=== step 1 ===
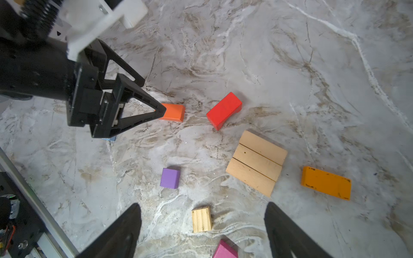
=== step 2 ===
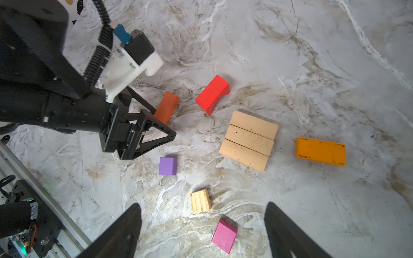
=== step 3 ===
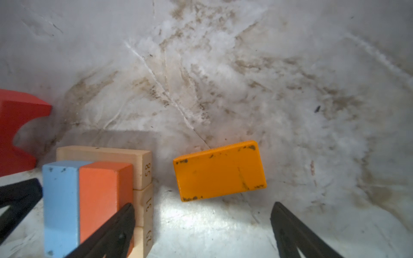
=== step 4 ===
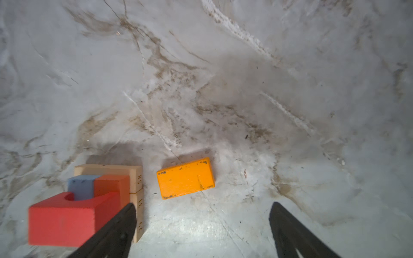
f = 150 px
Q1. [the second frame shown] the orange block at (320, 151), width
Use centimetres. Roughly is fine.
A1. 3 cm

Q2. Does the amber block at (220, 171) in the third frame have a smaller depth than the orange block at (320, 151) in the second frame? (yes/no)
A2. yes

